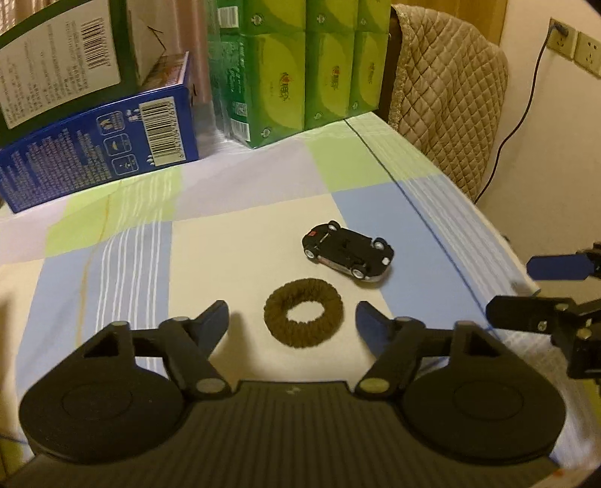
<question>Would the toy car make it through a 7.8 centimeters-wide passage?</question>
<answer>Yes</answer>
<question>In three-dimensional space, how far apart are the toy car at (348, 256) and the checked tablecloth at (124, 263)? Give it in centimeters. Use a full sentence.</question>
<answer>The vector from the toy car to the checked tablecloth has a length of 17.2 centimeters.</answer>
